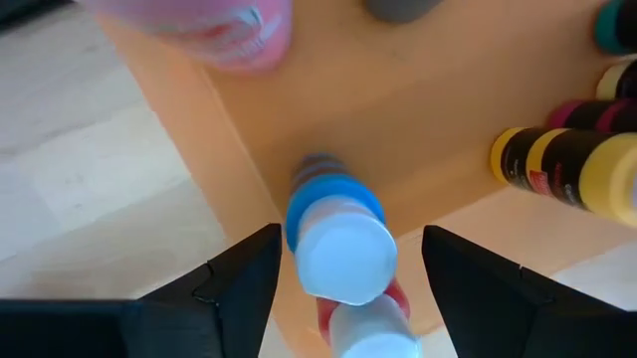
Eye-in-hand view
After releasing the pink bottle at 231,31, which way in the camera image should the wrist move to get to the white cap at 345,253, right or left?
Right.
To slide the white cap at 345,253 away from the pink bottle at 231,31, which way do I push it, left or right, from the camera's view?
Right.
